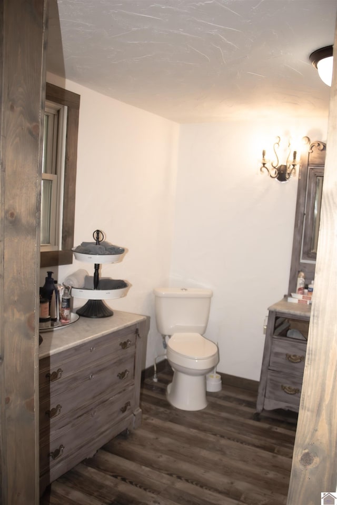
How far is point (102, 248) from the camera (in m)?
2.70
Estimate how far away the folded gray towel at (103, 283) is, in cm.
285.5
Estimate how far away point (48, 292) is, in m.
2.48
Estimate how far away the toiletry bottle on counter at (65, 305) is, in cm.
252.7
